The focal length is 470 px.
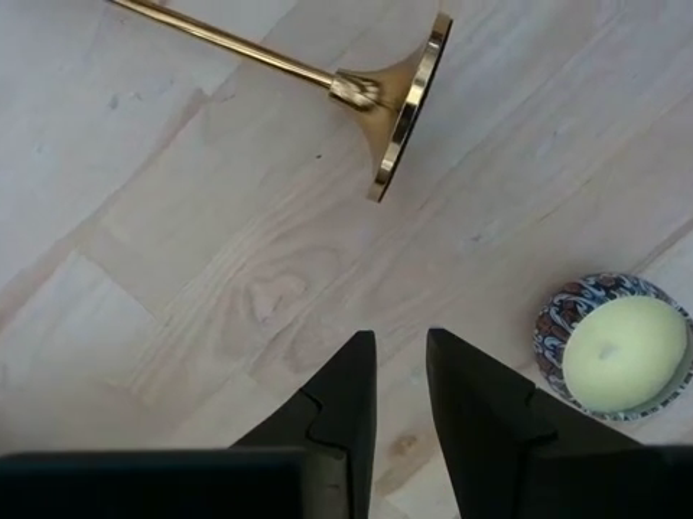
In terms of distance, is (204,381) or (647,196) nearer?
(647,196)

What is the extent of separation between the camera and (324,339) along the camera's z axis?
0.747 feet

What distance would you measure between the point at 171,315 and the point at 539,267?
176 millimetres

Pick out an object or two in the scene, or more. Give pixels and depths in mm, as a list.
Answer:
- candle tin (618, 346): 195 mm

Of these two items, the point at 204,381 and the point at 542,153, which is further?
the point at 204,381

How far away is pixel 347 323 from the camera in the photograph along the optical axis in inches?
8.89

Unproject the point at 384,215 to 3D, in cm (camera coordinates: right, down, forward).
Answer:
(1.7, -2.0, 21.2)

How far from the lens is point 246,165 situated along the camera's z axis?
0.21 metres

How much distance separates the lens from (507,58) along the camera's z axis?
19.5 cm

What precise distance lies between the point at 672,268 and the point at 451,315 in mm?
107

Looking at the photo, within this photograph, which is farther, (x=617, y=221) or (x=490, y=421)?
(x=617, y=221)

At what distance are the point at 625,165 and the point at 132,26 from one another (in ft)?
0.72

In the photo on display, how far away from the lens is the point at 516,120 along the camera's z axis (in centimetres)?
20.1

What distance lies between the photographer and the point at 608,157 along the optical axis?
20.5 cm

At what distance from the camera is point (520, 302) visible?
22.2cm

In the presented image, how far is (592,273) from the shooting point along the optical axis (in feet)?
0.72

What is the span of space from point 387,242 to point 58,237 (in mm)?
152

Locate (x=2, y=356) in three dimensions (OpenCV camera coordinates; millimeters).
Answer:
(-171, 48, 232)
